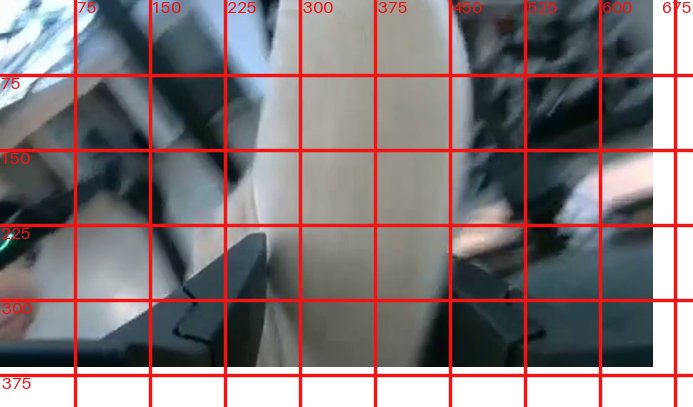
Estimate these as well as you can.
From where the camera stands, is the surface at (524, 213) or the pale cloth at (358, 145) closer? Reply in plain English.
The pale cloth at (358, 145) sits closer.
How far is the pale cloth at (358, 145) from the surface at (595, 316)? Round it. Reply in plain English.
About 21 inches, straight-line.
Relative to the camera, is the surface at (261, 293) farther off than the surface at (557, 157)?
no
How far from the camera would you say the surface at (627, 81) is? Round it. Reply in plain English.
The surface at (627, 81) sits about 82 inches away.
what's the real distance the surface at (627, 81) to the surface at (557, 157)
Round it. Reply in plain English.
I'd say 17 inches.
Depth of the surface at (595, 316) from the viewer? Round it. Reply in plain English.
The depth is 20 inches.
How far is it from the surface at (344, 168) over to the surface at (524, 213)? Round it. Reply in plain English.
Roughly 25 inches.
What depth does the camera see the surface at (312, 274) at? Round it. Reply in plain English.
Roughly 4 inches from the viewpoint.
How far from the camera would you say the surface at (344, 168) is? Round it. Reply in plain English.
Roughly 4 inches.
